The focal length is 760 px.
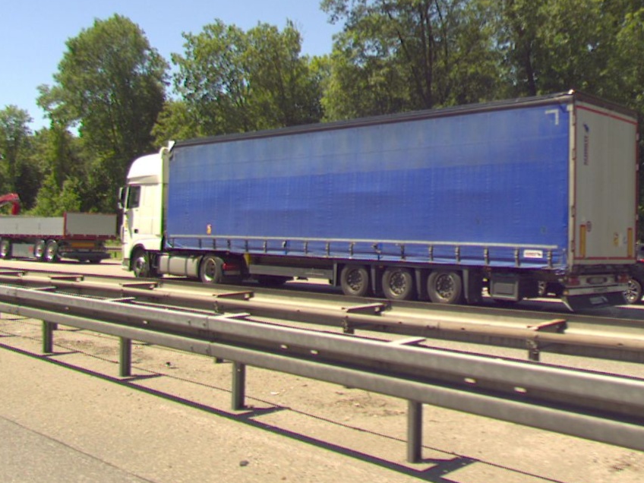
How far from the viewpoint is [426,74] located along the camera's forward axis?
54541mm

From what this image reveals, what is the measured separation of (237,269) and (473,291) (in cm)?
761

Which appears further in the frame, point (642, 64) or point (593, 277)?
point (642, 64)

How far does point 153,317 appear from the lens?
43.9 feet

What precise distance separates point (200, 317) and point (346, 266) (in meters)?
5.42

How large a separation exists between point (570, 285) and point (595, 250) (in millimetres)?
978

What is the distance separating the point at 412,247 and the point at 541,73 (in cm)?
3331

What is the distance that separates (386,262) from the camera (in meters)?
16.2

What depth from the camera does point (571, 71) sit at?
46.7m

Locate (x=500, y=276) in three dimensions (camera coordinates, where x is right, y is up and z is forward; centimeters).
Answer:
(337, -66, 1409)

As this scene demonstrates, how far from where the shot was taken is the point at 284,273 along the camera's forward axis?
19.5 metres

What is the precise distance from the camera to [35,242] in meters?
41.6

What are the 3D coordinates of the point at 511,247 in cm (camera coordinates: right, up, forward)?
(356, -12, 1393)

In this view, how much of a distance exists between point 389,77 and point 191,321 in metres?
45.2

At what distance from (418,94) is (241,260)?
38.0 meters

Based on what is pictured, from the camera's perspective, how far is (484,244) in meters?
14.4

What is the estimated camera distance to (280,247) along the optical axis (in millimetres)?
18858

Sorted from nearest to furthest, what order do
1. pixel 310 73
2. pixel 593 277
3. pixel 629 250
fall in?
1. pixel 629 250
2. pixel 593 277
3. pixel 310 73

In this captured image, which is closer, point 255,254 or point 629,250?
point 629,250

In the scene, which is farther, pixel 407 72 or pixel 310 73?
pixel 310 73

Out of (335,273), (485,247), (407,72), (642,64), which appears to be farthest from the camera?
(407,72)

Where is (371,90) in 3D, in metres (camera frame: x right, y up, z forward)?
(3.63, 10.54, 54.06)

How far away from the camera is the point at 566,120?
42.4 feet
